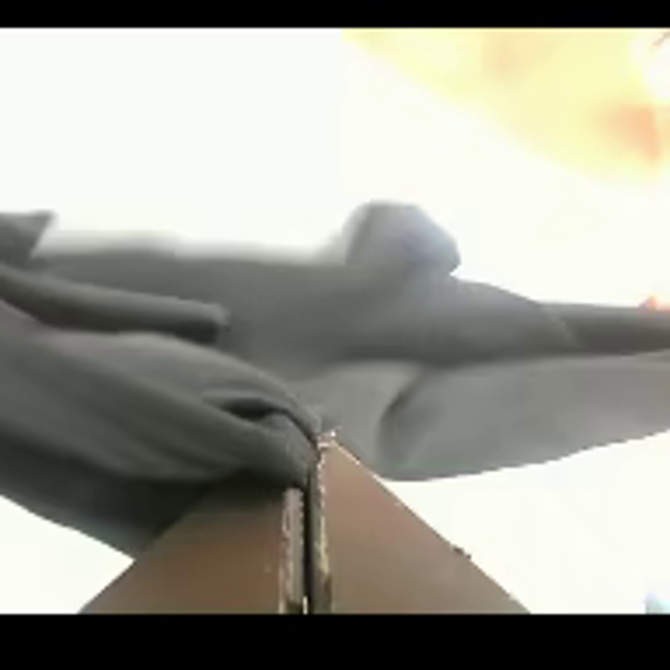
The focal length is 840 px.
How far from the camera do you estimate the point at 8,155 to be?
1.471ft

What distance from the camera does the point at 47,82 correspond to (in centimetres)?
46.9

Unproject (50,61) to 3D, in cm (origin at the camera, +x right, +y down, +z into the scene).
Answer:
(-16.1, -15.5, 47.1)

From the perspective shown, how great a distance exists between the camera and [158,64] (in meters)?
0.54

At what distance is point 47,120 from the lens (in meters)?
0.47

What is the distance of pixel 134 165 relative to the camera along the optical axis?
0.51 m

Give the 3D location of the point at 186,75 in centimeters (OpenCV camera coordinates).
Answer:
(-9.8, -17.3, 55.5)

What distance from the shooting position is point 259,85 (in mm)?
609

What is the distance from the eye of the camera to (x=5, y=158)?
1.466 feet

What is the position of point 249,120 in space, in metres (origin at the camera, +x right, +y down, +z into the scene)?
(-0.061, -0.153, 0.595)

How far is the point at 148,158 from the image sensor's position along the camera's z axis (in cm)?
52.2

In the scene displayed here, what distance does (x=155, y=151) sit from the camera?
527 millimetres
